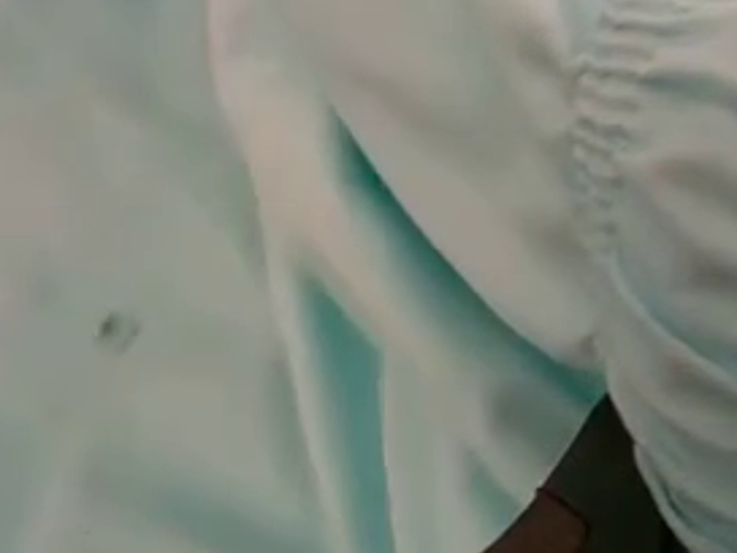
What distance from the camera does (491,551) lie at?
0.210 feet

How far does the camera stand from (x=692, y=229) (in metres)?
0.078

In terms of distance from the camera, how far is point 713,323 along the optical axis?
2.95 inches

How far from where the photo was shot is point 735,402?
7.1cm

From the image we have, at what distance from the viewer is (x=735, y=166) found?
0.076m

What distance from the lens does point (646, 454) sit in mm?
78

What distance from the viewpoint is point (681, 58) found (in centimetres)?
8.8
